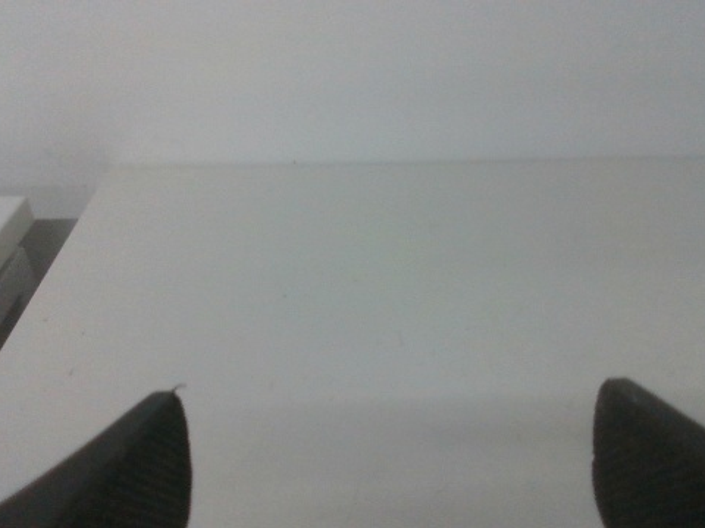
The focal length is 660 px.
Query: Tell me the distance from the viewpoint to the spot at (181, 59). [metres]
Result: 0.589
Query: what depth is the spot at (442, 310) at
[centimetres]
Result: 44.6
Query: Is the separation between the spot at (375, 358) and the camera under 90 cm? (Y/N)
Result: Y.
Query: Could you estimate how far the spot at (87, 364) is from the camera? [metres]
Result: 0.411
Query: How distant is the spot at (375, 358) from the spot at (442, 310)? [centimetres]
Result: 6.6
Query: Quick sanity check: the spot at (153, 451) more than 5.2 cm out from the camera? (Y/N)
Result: Y.
